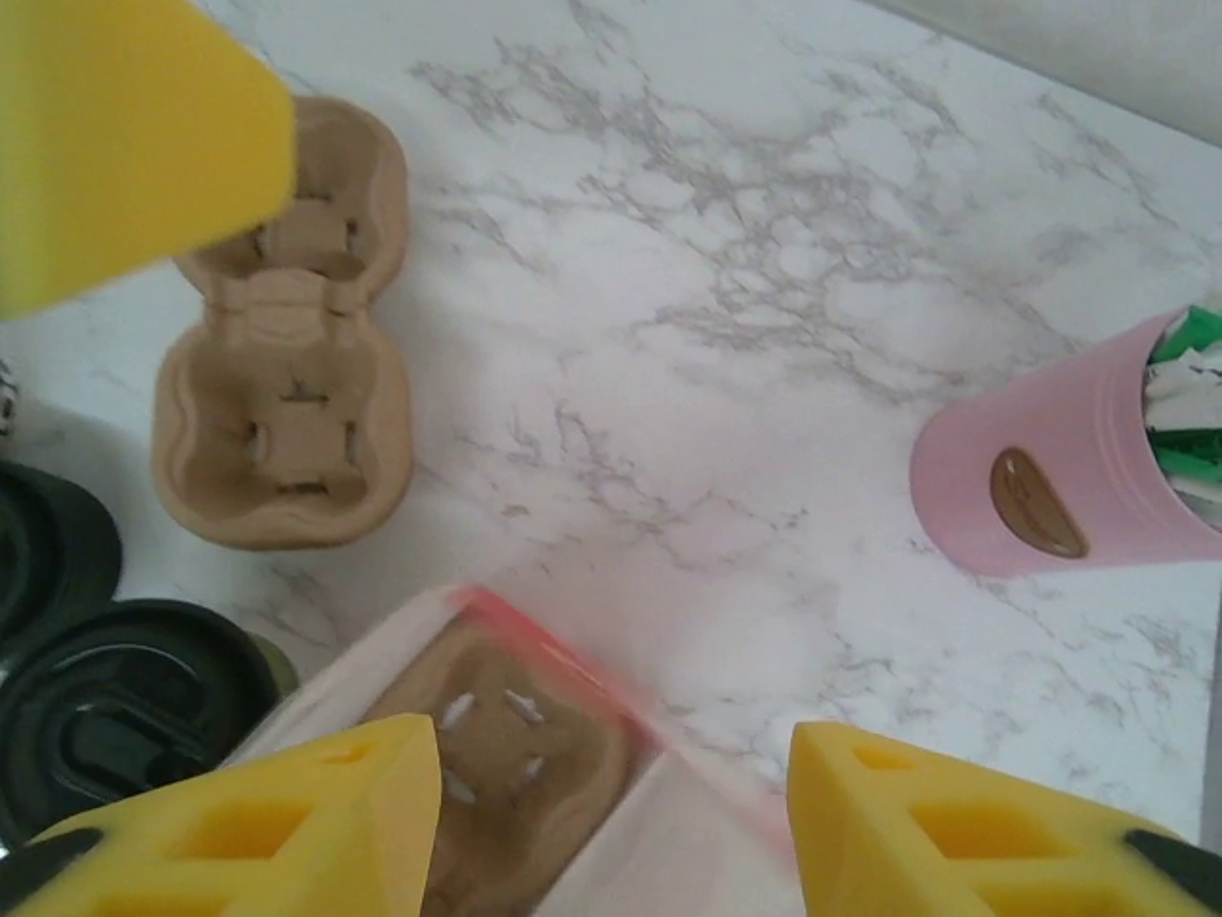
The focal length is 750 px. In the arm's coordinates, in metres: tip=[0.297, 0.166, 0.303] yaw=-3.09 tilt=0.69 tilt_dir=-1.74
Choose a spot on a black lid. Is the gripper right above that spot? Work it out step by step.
Black lid: pixel (128, 705)
Going straight down, the gripper lands at: (513, 677)
Error right in the image ≈ -0.124 m
Error up in the image ≈ -0.005 m
Image right, in the arm's axes = (cos(yaw), sin(yaw)) = (cos(-3.09), sin(-3.09)) = (-0.999, -0.052)
Image up, in the arm's axes = (-sin(yaw), cos(yaw)) = (0.052, -0.999)
Move = error right × image right + error up × image up = -0.124 × (-0.999, -0.052) + (-0.005) × (0.052, -0.999) = (0.124, 0.011) m
Goal = tip + move = (0.297, 0.166) + (0.124, 0.011) = (0.421, 0.177) m
Distance to move = √(0.124² + 0.011²) = 0.124 m
Lined up (within 0.02 m)? 0.124 ≥ 0.02, so no
